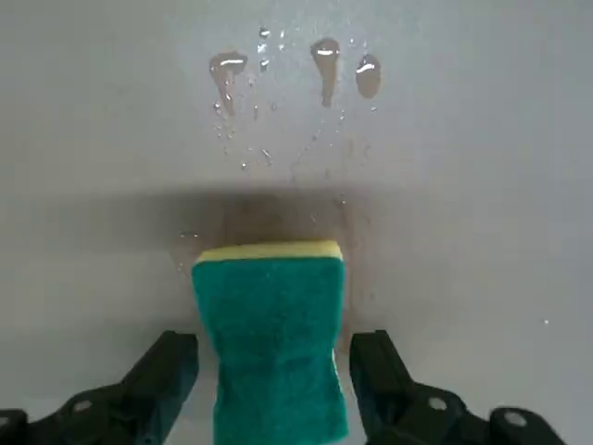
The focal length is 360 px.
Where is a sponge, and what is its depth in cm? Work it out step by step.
Pixel: (271, 297)
Opposite edges: (213, 345), (333, 342)
Size in the image = sqrt((333 - 213)^2 + (345 - 342)^2) = 120 px
Real size: about 5.3 cm
Depth = focal length * real size / size in the image = 360 * 5.3 / 120 = 15.9 cm
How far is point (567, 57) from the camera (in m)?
0.167
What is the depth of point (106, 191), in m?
0.174
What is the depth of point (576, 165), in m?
0.180
